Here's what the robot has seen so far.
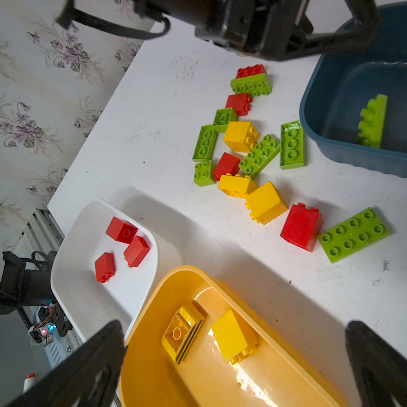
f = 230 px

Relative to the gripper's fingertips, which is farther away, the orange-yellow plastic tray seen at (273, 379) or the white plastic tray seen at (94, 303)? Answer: the white plastic tray
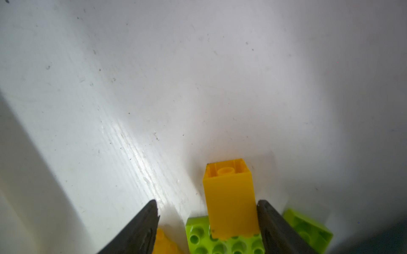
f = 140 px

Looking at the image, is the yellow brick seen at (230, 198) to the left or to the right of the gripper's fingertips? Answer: right
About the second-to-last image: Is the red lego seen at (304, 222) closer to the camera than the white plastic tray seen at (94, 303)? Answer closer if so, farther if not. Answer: closer
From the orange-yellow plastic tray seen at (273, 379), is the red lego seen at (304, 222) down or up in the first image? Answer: up
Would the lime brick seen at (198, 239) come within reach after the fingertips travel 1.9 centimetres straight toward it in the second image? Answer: no
